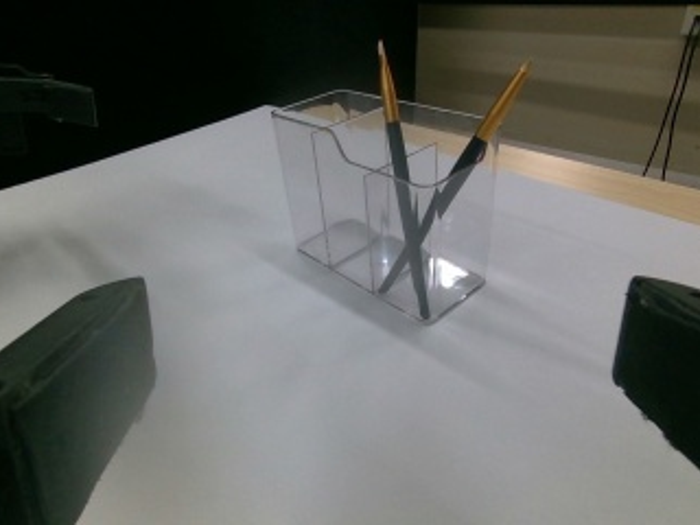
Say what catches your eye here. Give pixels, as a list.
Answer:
- clear plastic organizer [357,184]

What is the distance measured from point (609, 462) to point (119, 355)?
0.20 meters

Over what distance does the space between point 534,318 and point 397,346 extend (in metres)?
0.08

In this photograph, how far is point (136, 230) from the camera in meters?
0.40

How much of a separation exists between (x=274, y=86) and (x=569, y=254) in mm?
911

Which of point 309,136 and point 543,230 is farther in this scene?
point 543,230

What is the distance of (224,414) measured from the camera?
22.9cm

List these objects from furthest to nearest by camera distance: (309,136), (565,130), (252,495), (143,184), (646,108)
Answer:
(565,130), (646,108), (143,184), (309,136), (252,495)

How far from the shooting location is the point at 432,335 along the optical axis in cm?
26.2

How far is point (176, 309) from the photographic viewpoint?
30.2cm

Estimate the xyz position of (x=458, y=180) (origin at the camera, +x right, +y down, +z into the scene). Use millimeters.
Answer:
(52, -40, 231)

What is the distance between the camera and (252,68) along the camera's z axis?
1.01 m

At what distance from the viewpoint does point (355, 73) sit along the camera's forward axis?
49.58 inches

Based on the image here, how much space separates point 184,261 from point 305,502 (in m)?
0.21

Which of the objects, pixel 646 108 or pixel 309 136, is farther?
pixel 646 108

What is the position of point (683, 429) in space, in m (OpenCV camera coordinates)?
(0.050, 0.025, 0.073)

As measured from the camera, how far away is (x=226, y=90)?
3.228ft

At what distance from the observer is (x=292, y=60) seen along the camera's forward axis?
1087mm
